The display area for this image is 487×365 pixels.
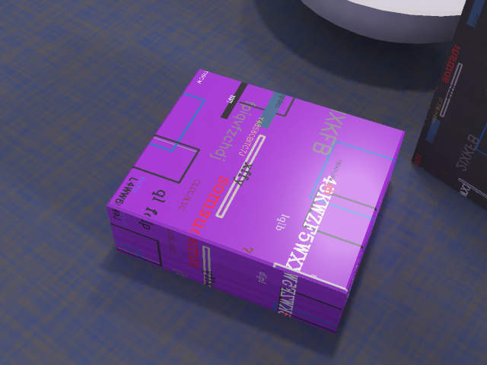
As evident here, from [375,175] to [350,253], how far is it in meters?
0.035

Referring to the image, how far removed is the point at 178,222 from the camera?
0.221m

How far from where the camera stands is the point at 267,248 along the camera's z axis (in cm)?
21.5

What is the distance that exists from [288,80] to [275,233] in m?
0.110

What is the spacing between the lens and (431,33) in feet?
0.935

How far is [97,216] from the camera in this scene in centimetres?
25.8

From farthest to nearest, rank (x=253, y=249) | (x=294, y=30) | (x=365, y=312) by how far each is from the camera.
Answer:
(x=294, y=30), (x=365, y=312), (x=253, y=249)

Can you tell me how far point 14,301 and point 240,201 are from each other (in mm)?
87

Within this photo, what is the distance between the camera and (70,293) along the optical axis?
0.237 meters

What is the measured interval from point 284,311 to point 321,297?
0.071ft

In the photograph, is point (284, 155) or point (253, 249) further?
point (284, 155)

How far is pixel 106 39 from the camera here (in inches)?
12.68

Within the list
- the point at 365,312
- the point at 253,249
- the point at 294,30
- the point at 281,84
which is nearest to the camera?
the point at 253,249

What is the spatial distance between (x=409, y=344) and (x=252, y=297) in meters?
0.056

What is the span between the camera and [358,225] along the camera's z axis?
221 mm

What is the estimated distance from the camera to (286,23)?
0.333 m

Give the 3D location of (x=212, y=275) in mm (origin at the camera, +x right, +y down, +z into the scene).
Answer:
(-11, 32, 232)

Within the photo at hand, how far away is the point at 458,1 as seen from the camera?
1.115 ft

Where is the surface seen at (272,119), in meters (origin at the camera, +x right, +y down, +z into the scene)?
(0.011, -0.024, 0.250)

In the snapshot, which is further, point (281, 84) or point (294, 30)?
point (294, 30)

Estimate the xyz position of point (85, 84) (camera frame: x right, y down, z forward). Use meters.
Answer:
(-0.072, -0.045, 0.303)

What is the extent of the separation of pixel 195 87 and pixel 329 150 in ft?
0.193
